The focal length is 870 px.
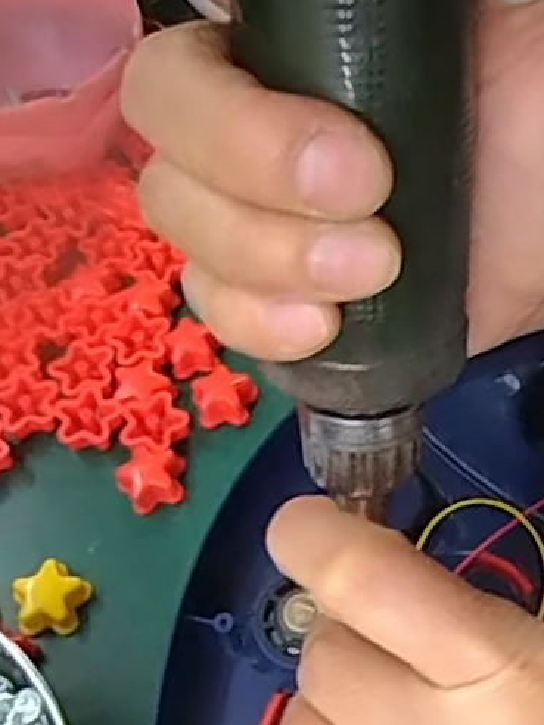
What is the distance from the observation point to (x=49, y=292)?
387 mm

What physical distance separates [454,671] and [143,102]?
0.364ft

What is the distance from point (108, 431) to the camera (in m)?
0.35

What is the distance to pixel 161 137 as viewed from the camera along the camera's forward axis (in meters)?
0.15

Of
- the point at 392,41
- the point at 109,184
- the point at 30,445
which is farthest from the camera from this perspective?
the point at 109,184

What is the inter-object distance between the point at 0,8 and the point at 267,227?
1.235ft

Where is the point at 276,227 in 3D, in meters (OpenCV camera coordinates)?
(0.001, -0.021, 0.139)

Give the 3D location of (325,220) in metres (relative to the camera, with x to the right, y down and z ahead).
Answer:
(0.009, -0.022, 0.138)

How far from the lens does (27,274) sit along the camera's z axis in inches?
15.63

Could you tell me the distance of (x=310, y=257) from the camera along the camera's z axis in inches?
5.52

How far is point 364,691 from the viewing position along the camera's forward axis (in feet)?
0.56

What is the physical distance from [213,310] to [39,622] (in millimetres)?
197

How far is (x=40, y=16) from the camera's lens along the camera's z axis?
18.27 inches

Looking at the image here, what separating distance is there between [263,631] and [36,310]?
18.5cm

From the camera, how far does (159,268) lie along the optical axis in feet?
1.29

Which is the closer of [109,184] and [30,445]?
[30,445]

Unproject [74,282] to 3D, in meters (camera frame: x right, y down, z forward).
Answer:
(-0.085, -0.035, 0.393)

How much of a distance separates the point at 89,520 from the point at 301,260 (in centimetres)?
22.8

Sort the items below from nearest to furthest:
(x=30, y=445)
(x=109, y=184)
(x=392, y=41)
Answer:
(x=392, y=41), (x=30, y=445), (x=109, y=184)

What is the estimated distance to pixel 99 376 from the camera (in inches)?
14.28

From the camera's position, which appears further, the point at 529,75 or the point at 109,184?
the point at 109,184

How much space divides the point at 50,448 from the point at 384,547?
23.5 cm
